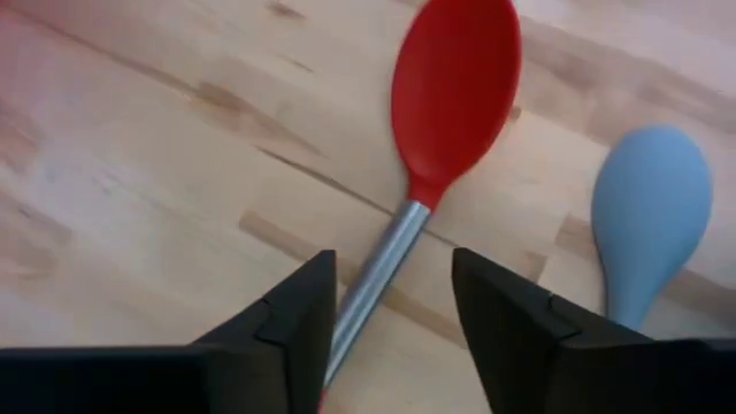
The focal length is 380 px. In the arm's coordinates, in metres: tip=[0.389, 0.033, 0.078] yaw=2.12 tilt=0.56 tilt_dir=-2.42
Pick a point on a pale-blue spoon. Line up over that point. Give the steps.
Pale-blue spoon: pixel (652, 193)
Going straight down, the gripper lands at: (404, 272)
Error right in the image ≈ 0.126 m
Error up in the image ≈ 0.039 m
Image right, in the arm's axes = (cos(yaw), sin(yaw)) = (cos(2.12), sin(2.12)) = (-0.522, 0.853)
Image up, in the arm's axes = (-sin(yaw), cos(yaw)) = (-0.853, -0.522)
Move = error right × image right + error up × image up = 0.126 × (-0.522, 0.853) + 0.039 × (-0.853, -0.522) = (-0.099, 0.087) m
Goal = tip + move = (0.389, 0.033) + (-0.099, 0.087) = (0.290, 0.120) m
Length of the move = √((-0.099)² + 0.087²) = 0.132 m
Lined up already (within 0.02 m)? 0.132 ≥ 0.02, so no
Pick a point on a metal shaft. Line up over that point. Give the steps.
Metal shaft: pixel (399, 236)
Going straight down, the gripper lands at: (404, 272)
Error right in the image ≈ -0.002 m
Error up in the image ≈ 0.018 m
Image right, in the arm's axes = (cos(yaw), sin(yaw)) = (cos(2.12), sin(2.12)) = (-0.522, 0.853)
Image up, in the arm's axes = (-sin(yaw), cos(yaw)) = (-0.853, -0.522)
Move = error right × image right + error up × image up = -0.002 × (-0.522, 0.853) + 0.018 × (-0.853, -0.522) = (-0.014, -0.011) m
Goal = tip + move = (0.389, 0.033) + (-0.014, -0.011) = (0.375, 0.022) m
Length of the move = √((-0.014)² + (-0.011)²) = 0.018 m
Lined up already (within 0.02 m)? 0.018 < 0.02, so yes
